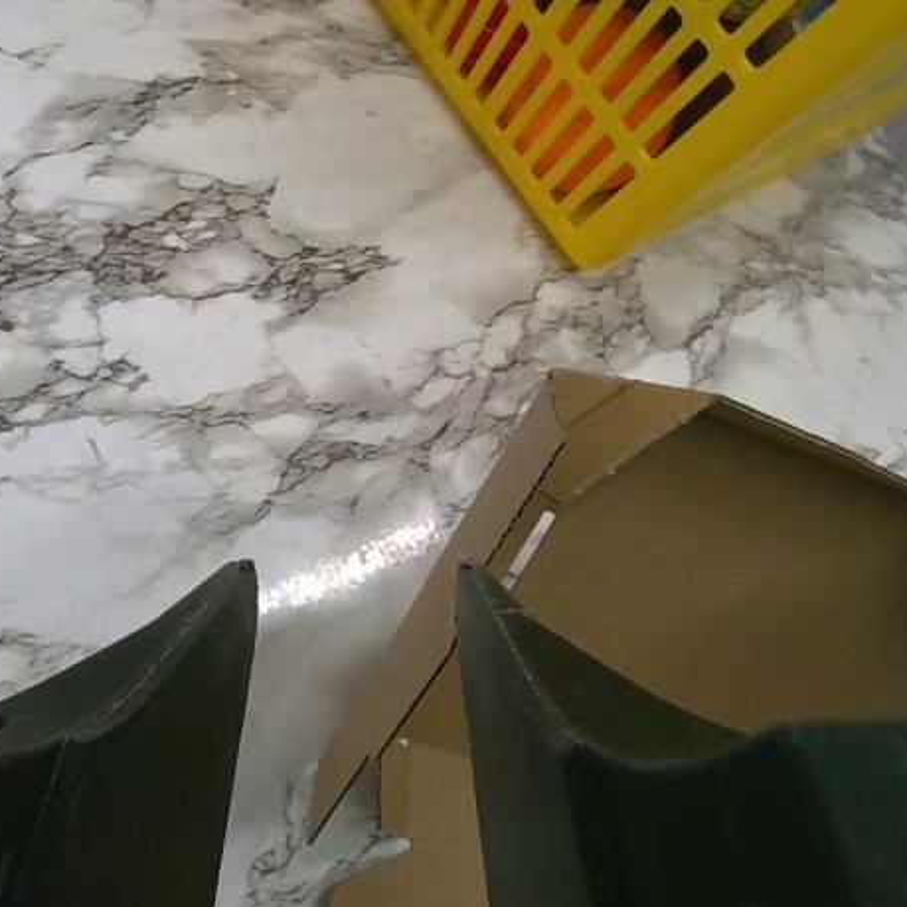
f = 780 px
Input: Are my fingertips within 60 centimetres of the yellow basket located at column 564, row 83? Yes or no?
Output: yes
Input: Where's the box located at column 734, row 562 relative to the claw, left or right?
Output: right
Input: For this image, determine the depth of the box located at column 734, row 562.
Output: 22.1 centimetres
